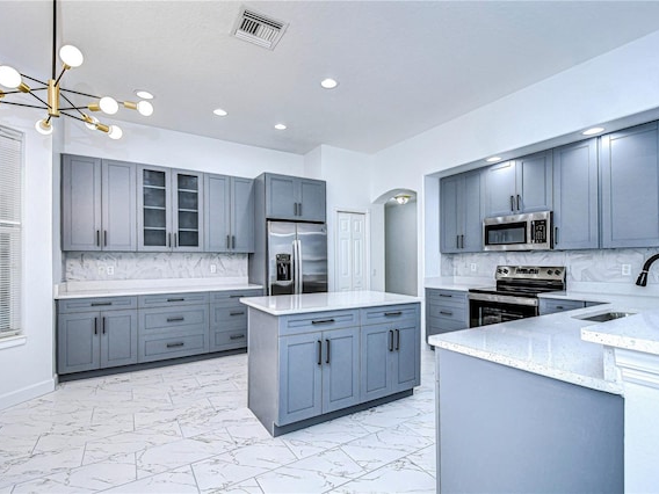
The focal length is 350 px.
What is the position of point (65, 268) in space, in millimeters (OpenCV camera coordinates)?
(-3075, 248, 4062)

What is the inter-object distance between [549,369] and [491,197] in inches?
136

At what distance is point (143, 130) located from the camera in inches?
177

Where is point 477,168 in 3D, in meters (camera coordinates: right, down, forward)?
(1.85, -0.98, 4.34)

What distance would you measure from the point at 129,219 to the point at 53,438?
2.47m

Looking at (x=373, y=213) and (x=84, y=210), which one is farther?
(x=373, y=213)

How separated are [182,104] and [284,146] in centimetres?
176

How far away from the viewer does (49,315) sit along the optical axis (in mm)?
3336

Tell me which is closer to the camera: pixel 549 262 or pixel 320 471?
pixel 320 471

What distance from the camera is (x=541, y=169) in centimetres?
366

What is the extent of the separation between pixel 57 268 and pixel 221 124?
2453 millimetres

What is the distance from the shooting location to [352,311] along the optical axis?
268cm

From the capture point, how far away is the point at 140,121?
436 cm

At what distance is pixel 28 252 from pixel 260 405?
2583 mm

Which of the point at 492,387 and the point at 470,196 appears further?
the point at 470,196

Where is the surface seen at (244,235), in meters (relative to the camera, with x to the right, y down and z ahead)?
(-1.21, -0.16, 4.95)

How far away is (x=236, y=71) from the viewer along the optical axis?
316cm

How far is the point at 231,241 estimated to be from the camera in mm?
4833

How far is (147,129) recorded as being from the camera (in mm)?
4527

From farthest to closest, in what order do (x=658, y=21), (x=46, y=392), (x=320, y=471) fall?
(x=46, y=392), (x=658, y=21), (x=320, y=471)

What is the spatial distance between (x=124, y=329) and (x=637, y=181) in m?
5.16

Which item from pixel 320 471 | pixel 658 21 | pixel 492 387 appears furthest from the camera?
pixel 658 21

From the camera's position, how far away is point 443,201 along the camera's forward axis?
4795 mm
